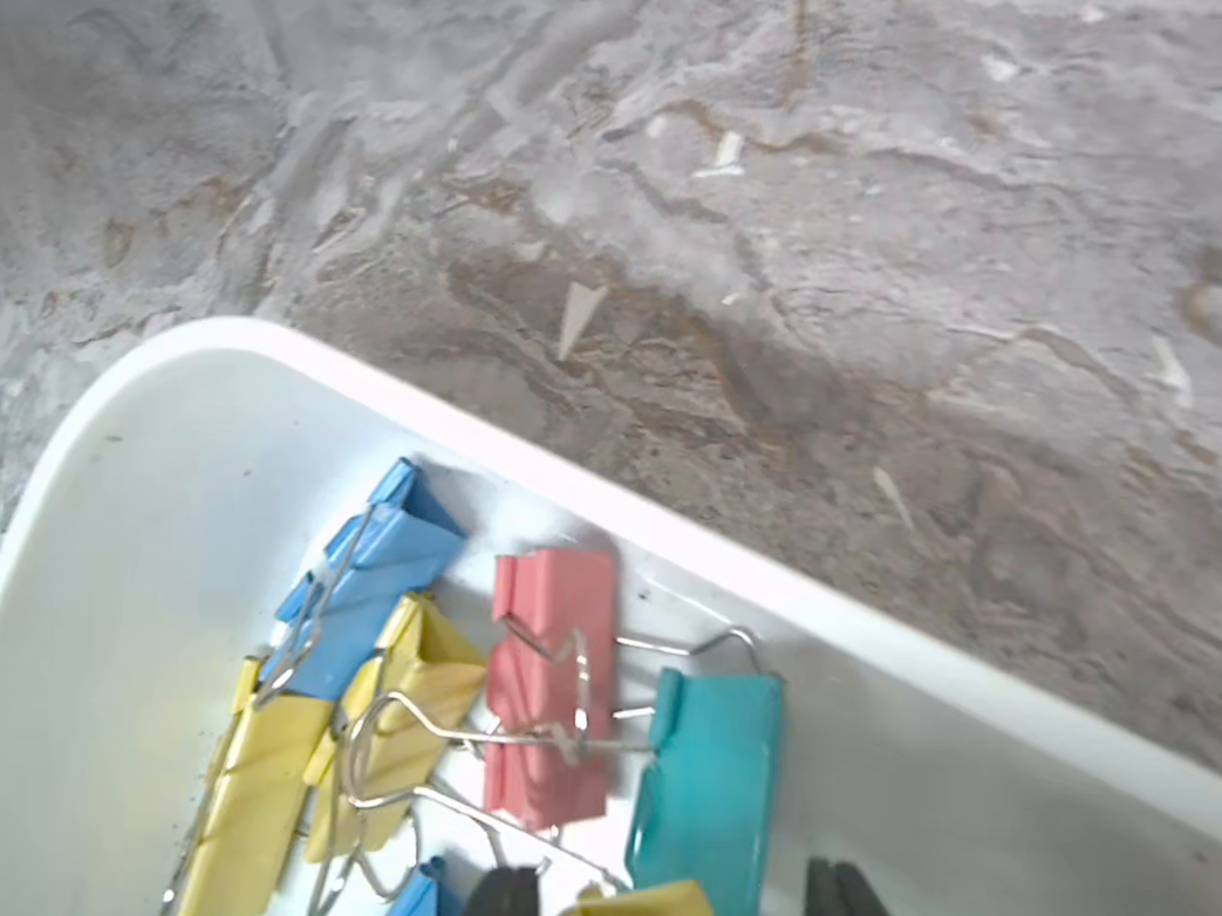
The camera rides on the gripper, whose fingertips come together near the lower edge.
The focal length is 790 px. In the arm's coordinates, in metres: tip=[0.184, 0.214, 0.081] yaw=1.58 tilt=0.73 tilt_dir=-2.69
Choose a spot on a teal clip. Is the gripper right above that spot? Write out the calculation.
Teal clip: pixel (711, 788)
Going straight down, the gripper lands at: (684, 905)
Error right in the image ≈ -0.014 m, after correcting for the viewing angle (in raw pixels, the point is right of the landing spot)
Error up in the image ≈ 0.003 m
Image right, in the arm's axes = (cos(yaw), sin(yaw)) = (cos(1.58), sin(1.58)) = (-0.009, 1.000)
Image up, in the arm's axes = (-sin(yaw), cos(yaw)) = (-1.000, -0.009)
Move = error right × image right + error up × image up = -0.014 × (-0.009, 1.000) + 0.003 × (-1.000, -0.009) = (-0.003, -0.014) m
New position = tip + move = (0.184, 0.214) + (-0.003, -0.014) = (0.181, 0.200) m
Length of the move = √((-0.003)² + (-0.014)²) = 0.014 m
Lined up (within 0.02 m)? 0.014 < 0.02, so yes
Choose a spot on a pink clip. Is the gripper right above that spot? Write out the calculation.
Pink clip: pixel (552, 676)
Going straight down, the gripper lands at: (684, 905)
Error right in the image ≈ -0.046 m
Error up in the image ≈ 0.020 m
Image right, in the arm's axes = (cos(yaw), sin(yaw)) = (cos(1.58), sin(1.58)) = (-0.009, 1.000)
Image up, in the arm's axes = (-sin(yaw), cos(yaw)) = (-1.000, -0.009)
Move = error right × image right + error up × image up = -0.046 × (-0.009, 1.000) + 0.020 × (-1.000, -0.009) = (-0.020, -0.046) m
New position = tip + move = (0.184, 0.214) + (-0.020, -0.046) = (0.164, 0.168) m
Length of the move = √((-0.020)² + (-0.046)²) = 0.050 m
Lined up (within 0.02 m)? 0.050 ≥ 0.02, so no
